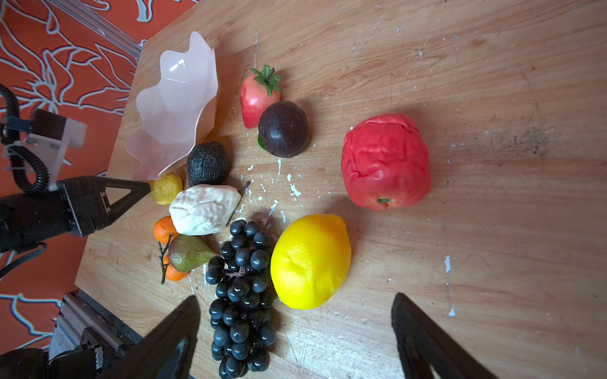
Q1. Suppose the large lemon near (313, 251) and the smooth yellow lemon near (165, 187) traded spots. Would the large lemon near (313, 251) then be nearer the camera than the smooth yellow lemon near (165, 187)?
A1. no

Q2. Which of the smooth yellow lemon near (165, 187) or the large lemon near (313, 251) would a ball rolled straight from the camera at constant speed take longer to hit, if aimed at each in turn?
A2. the smooth yellow lemon

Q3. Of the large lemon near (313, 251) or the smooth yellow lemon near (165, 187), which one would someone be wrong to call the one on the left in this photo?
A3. the large lemon

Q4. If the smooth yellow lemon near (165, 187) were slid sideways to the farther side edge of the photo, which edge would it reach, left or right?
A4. right

